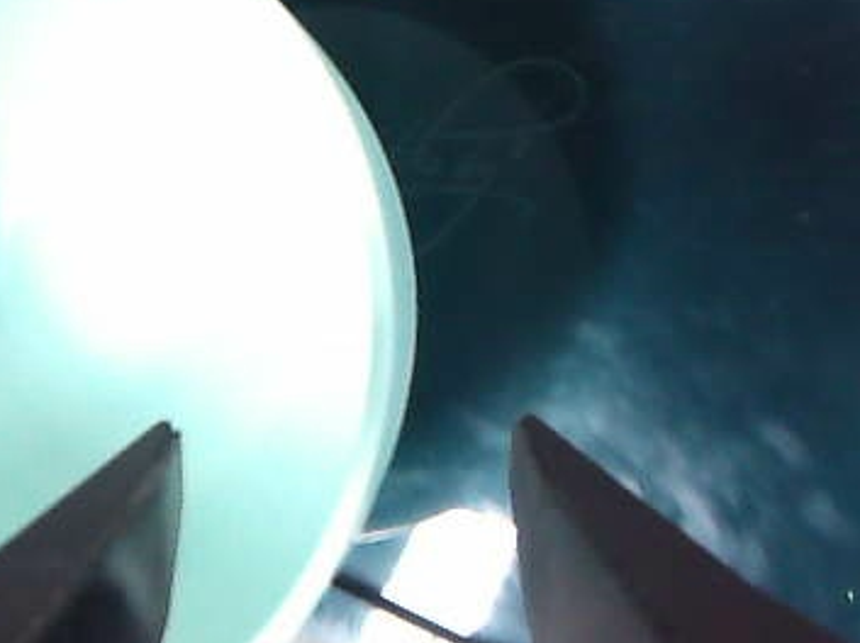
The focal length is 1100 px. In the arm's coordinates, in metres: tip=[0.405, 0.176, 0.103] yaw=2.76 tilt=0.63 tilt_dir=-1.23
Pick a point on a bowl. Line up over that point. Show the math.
Bowl: pixel (8, 269)
Going straight down, the gripper lands at: (387, 446)
Error right in the picture ≈ -0.093 m
Error up in the picture ≈ 0.022 m
Picture right, in the arm's axes = (cos(yaw), sin(yaw)) = (cos(2.76), sin(2.76)) = (-0.928, 0.372)
Picture up, in the arm's axes = (-sin(yaw), cos(yaw)) = (-0.372, -0.928)
Move = error right × picture right + error up × picture up = -0.093 × (-0.928, 0.372) + 0.022 × (-0.372, -0.928) = (0.078, -0.055) m
New position = tip + move = (0.405, 0.176) + (0.078, -0.055) = (0.483, 0.121) m
Distance to move = √(0.078² + (-0.055)²) = 0.095 m
Lined up to begin with (within 0.02 m)? 0.095 ≥ 0.02, so no
